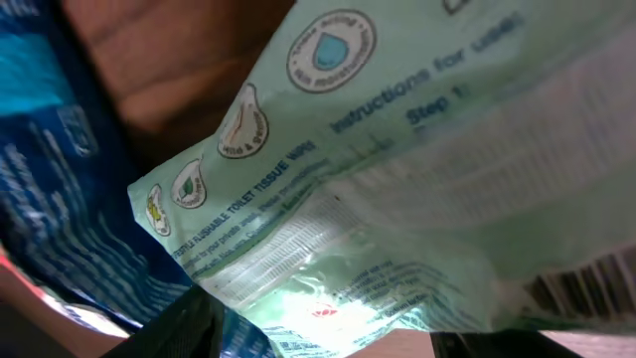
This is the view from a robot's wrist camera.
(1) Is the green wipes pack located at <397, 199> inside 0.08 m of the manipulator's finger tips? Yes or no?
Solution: yes
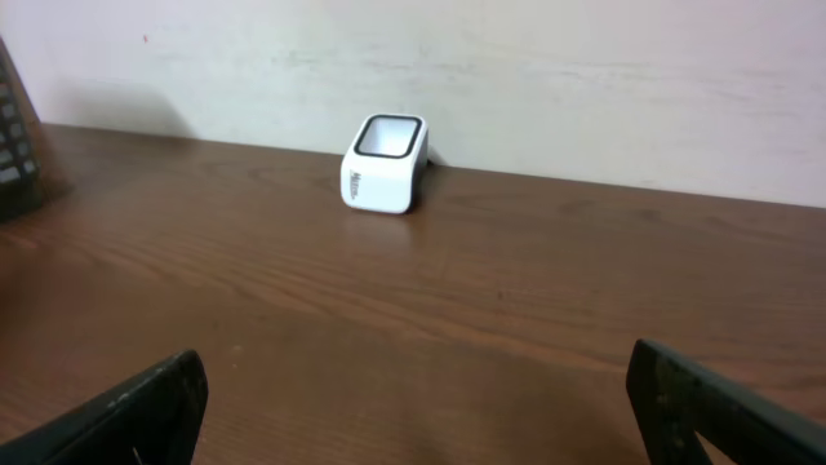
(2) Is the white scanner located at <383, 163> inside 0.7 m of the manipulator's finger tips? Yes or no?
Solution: yes
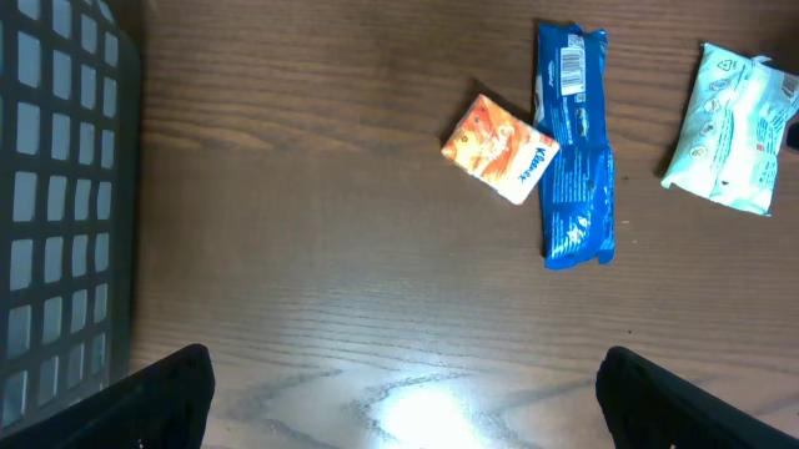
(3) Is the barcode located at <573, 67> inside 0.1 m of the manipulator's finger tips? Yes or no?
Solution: no
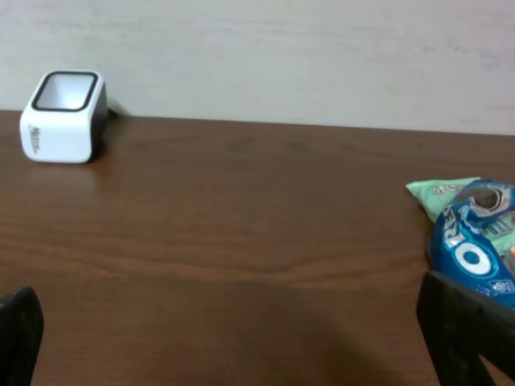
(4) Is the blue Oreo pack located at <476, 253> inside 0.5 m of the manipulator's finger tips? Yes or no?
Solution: yes
